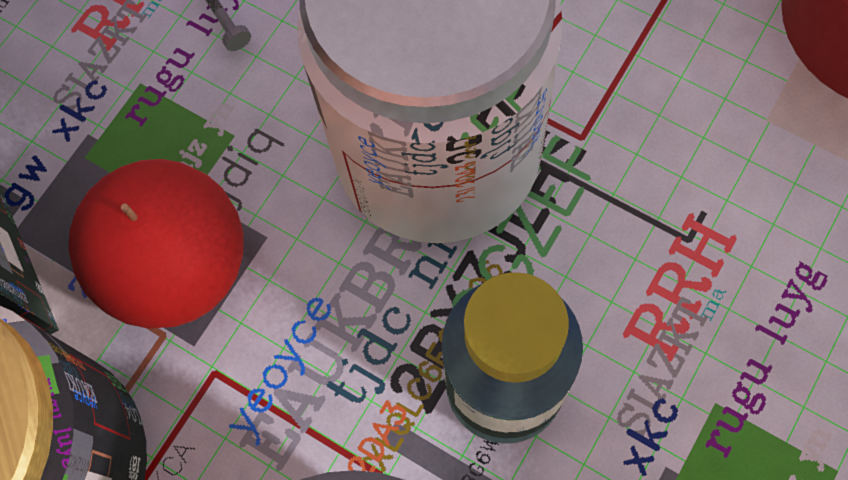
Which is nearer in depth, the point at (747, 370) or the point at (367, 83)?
the point at (367, 83)
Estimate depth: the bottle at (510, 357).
~292 mm
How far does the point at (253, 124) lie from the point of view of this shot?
~424 mm
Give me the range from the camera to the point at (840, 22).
~386 mm
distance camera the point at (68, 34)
~442 mm
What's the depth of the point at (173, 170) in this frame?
~366 mm
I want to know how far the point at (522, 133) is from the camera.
~331 mm
